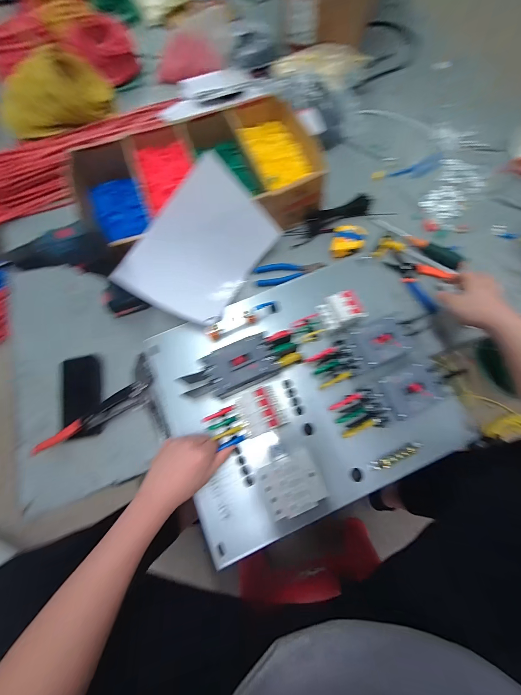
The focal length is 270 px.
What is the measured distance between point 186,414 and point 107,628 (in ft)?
0.934

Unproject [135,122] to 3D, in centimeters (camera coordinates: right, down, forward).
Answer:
(-35.6, -63.7, 76.8)

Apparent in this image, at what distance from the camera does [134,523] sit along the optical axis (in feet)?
1.190

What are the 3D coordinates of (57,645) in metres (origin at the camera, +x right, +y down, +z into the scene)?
(-0.213, 0.313, 0.284)

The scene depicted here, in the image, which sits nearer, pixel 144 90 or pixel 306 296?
pixel 306 296

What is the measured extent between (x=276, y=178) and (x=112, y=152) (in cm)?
43.8

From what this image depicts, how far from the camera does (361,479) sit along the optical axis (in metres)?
0.471

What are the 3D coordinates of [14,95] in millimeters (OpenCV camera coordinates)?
(-694, -710, 762)

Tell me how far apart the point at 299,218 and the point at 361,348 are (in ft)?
1.177

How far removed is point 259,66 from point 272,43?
99mm

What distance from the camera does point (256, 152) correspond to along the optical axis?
67.0cm

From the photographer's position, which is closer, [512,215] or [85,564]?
[85,564]

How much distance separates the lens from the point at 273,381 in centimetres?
51.6

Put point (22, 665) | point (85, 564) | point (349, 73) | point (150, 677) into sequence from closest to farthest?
point (22, 665), point (85, 564), point (150, 677), point (349, 73)

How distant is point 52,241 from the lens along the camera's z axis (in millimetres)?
413

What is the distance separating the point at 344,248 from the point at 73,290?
0.650 metres

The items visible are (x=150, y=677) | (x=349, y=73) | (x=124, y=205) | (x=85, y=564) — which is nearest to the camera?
(x=85, y=564)

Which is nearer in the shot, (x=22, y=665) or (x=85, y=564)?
(x=22, y=665)

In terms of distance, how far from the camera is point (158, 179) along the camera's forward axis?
62.8cm

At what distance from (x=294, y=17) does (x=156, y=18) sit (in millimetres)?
539

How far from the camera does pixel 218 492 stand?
1.527 feet

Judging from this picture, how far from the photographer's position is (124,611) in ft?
1.548

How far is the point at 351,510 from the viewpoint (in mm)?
895
